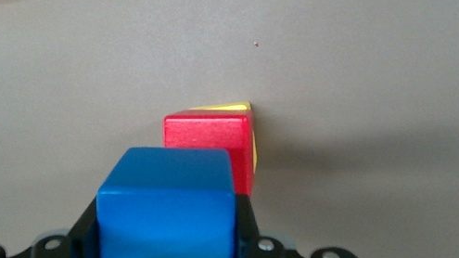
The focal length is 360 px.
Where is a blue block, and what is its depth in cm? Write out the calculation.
Position in the image: (165, 201)
Edge pixels: (99, 225), (234, 225)
Size in pixels = 234 - 99 = 135 px
Real size ≈ 4.9 cm
Distance = focal length * real size / size in pixels = 360 * 4.9 / 135 = 13.1 cm
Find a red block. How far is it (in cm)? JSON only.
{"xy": [192, 128], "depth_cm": 20.2}
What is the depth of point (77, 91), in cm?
32.1
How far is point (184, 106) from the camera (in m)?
0.303
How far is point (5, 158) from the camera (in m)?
0.335
